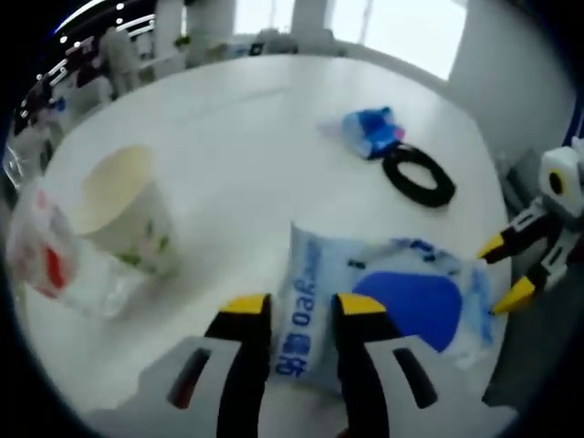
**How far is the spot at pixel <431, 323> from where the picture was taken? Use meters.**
About 0.104 m

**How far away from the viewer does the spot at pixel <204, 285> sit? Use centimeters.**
About 11.7 cm

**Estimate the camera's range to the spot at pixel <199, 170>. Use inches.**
About 7.2 in

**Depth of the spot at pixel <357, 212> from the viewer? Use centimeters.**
About 17.4 cm

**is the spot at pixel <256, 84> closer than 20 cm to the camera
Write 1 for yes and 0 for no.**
0

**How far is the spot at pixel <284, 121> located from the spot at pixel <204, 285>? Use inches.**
About 9.6 in

